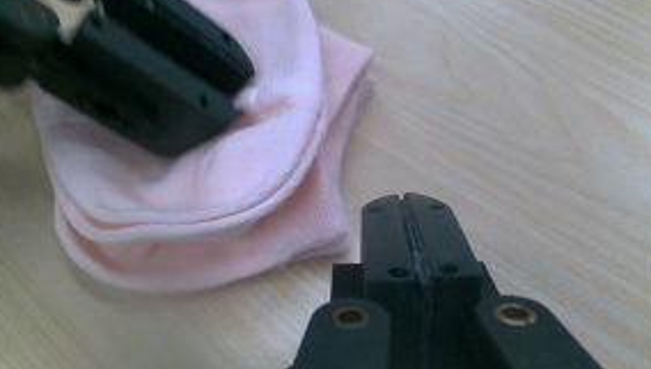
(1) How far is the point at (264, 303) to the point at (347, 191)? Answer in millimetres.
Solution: 39 mm
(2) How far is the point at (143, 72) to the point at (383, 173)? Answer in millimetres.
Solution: 68 mm
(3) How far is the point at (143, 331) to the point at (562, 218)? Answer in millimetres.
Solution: 114 mm
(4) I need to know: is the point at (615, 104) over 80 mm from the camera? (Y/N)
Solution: Y
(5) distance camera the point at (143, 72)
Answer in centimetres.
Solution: 11.7 cm
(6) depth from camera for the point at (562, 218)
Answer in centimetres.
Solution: 13.4 cm
